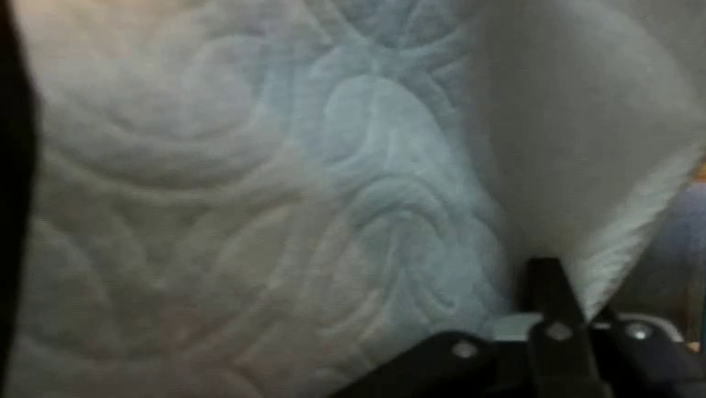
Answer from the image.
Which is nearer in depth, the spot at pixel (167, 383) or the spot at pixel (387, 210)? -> The spot at pixel (167, 383).
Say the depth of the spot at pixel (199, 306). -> 10.2 centimeters.
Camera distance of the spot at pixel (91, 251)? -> 9.2 centimeters.
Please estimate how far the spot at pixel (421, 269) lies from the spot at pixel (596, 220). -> 4.7 centimeters.
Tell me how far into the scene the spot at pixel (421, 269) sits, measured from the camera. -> 13.2 centimeters.
